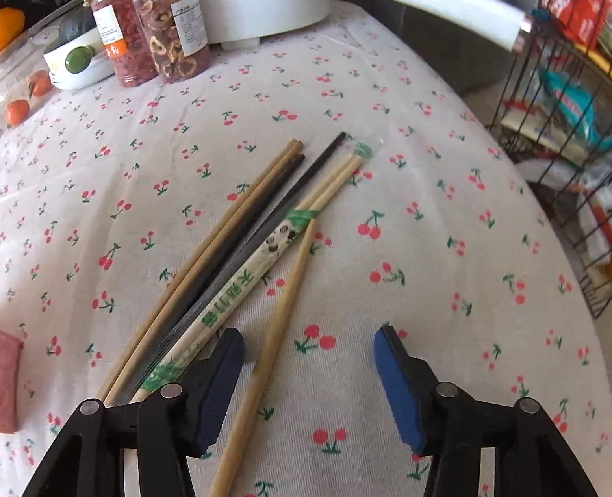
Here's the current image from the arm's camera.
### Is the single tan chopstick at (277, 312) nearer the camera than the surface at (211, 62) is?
Yep

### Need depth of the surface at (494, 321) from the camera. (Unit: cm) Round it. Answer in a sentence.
The surface at (494, 321) appears at a camera distance of 12 centimetres.

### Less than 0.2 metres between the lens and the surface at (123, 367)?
Yep

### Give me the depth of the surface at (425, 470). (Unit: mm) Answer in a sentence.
Seen from the camera, the surface at (425, 470) lies at a depth of 89 millimetres.

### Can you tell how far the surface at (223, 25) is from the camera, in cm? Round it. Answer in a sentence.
From where the picture was taken, the surface at (223, 25) is about 22 centimetres away.

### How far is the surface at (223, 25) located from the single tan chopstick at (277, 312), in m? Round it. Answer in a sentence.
The vector from the surface at (223, 25) to the single tan chopstick at (277, 312) has a length of 0.28 metres.

